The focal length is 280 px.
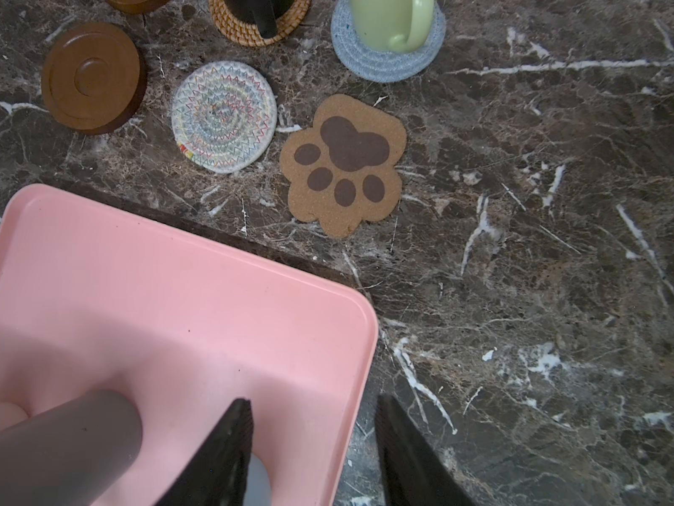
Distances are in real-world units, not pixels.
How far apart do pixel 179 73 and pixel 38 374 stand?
12.34 inches

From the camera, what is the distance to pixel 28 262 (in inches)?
10.28

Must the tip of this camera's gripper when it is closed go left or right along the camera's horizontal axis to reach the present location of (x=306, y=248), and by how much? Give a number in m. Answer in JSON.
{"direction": "left", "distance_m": 0.020}

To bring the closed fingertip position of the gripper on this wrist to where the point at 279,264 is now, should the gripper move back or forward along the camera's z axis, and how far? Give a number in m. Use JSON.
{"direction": "forward", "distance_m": 0.154}

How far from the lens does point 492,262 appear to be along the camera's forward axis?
0.864 feet

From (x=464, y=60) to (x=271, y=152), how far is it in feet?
0.660

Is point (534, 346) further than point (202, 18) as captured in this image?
No

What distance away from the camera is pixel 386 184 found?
263 mm

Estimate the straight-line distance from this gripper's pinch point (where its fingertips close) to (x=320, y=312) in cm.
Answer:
16.2

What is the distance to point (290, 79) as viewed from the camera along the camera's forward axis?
279mm

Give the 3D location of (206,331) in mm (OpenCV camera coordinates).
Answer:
(-123, 68, 256)

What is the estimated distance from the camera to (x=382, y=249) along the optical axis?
264 millimetres

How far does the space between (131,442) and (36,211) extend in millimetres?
236

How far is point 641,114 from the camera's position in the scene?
0.897ft

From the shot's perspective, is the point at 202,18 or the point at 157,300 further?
the point at 202,18

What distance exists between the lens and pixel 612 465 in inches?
9.83

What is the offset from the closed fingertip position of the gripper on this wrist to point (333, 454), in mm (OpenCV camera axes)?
(5, 113, 153)

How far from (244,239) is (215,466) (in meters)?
0.221

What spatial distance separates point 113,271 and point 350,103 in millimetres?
276

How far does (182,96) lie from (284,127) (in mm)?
108

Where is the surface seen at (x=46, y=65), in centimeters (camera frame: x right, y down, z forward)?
(-30.2, -18.3, 26.9)

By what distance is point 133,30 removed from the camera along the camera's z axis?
11.19 inches

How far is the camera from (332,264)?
0.865 ft

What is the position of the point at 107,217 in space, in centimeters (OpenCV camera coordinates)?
(-23.0, -3.3, 26.4)
